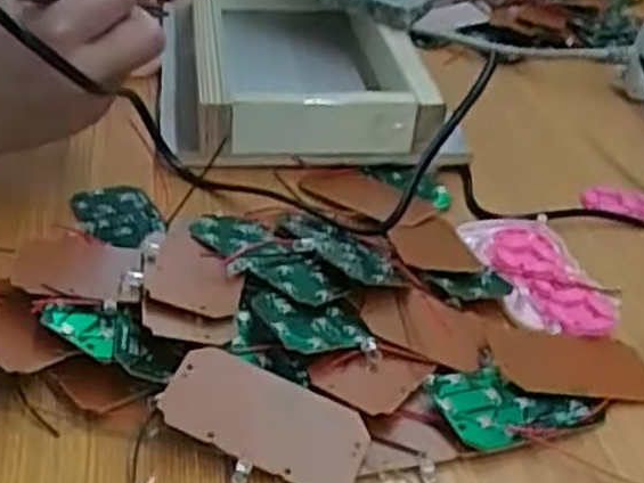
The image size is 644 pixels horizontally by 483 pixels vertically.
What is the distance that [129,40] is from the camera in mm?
422

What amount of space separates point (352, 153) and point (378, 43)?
0.142 metres

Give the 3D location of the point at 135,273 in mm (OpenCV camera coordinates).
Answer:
(-77, 13, 359)

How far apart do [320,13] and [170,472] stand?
44.8 cm

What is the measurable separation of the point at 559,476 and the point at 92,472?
0.562 ft

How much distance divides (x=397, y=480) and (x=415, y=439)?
0.020 meters

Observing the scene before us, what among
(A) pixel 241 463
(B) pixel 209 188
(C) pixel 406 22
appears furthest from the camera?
(C) pixel 406 22

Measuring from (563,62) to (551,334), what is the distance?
0.347m

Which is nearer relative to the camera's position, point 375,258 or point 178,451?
point 178,451

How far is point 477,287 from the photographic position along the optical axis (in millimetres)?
405

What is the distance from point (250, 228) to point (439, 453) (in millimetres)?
137

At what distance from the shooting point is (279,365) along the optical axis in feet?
1.131

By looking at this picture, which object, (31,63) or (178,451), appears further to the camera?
(31,63)

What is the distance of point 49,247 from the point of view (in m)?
0.374

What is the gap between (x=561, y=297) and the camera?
41.0 centimetres

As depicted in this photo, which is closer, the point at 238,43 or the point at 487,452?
the point at 487,452

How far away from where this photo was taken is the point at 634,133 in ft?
2.204

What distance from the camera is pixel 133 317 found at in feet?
1.147

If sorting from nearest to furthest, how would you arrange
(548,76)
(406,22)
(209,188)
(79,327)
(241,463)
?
(241,463)
(79,327)
(209,188)
(406,22)
(548,76)

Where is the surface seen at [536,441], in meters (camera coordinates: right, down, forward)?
(0.082, 0.077, 0.342)

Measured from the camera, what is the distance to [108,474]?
12.06 inches

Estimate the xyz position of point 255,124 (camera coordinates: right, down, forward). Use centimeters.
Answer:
(-3.7, -6.4, 49.0)

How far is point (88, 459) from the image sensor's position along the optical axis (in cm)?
31.1
